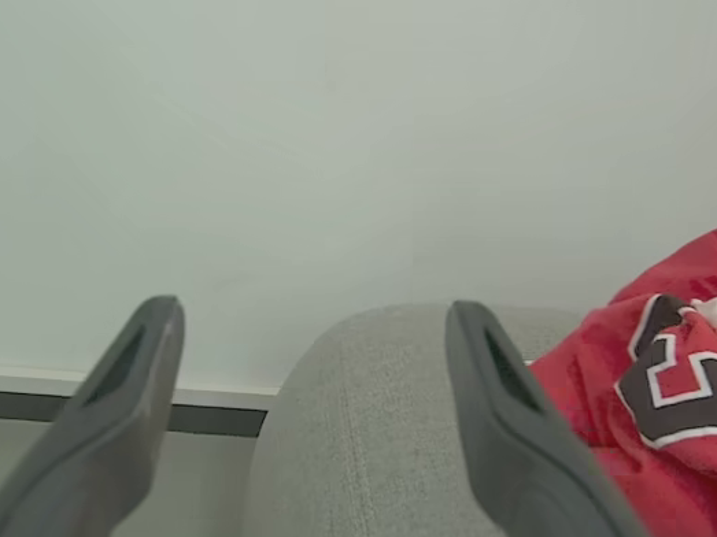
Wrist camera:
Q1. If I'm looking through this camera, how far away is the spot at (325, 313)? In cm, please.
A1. 72.7 cm or so.

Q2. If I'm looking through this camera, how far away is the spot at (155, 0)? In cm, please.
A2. 55.8 cm or so.

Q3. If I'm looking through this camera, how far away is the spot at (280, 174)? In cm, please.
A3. 64.6 cm or so.

